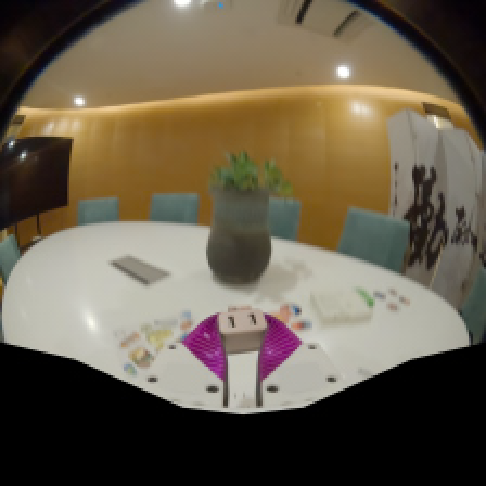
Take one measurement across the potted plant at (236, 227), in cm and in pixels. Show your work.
Real size ≈ 33.4 cm
Edge pixels: (219, 279), (257, 166)
Size in the image = sqrt((257 - 219)^2 + (279 - 166)^2) = 119 px
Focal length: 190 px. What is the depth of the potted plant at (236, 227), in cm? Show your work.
Depth = focal length * real size / size in the image = 190 * 33.4 / 119 = 53.3 cm
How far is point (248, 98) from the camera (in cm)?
234.0
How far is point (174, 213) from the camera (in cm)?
158.1
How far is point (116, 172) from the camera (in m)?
2.45
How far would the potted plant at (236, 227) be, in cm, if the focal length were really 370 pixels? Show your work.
Depth = focal length * real size / size in the image = 370 * 33.4 / 119 = 103.8 cm
